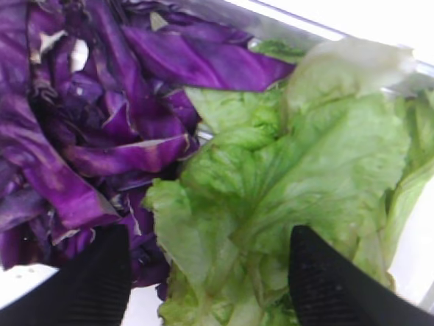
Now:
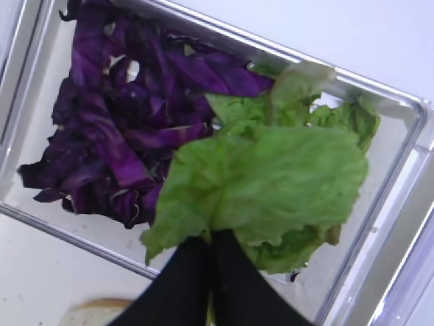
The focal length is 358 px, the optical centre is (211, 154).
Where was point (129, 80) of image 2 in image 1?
[74, 68]
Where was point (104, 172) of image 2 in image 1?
[43, 207]
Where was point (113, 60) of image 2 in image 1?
[46, 40]
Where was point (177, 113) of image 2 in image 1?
[144, 120]
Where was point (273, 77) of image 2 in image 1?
[290, 61]
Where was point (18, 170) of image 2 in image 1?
out of view
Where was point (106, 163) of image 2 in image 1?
[42, 195]
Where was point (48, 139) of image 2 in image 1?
out of view
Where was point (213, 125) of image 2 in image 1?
[200, 133]
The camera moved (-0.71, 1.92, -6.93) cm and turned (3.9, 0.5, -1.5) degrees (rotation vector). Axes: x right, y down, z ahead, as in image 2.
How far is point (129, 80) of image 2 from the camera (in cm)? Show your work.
In image 1: (74, 68)
Lens distortion: small
Without the rotation = (74, 68) rotated by (-3.9, -0.5, 1.5) degrees = (74, 90)
Shift in x = 74 - 129 = -55 px
Pixels from centre = 74 - 211 = -137 px
Depth = (focal length * move right - pixels from centre * move ahead) / shift = (358 * (-0.71) - (-137) * (-6.93)) / (-55) = (-254.18 - 949.41) / (-55) = -1203.59 / (-55) = 21.9 cm
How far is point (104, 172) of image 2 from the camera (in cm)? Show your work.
In image 1: (43, 207)
Lens distortion: small
Without the rotation = (43, 207) rotated by (-3.9, -0.5, 1.5) degrees = (35, 228)
Shift in x = 35 - 104 = -69 px
Pixels from centre = 35 - 211 = -176 px
Depth = (focal length * move right - pixels from centre * move ahead) / shift = (358 * (-0.71) - (-176) * (-6.93)) / (-69) = (-254.18 - 1219.68) / (-69) = -1473.86 / (-69) = 21.4 cm
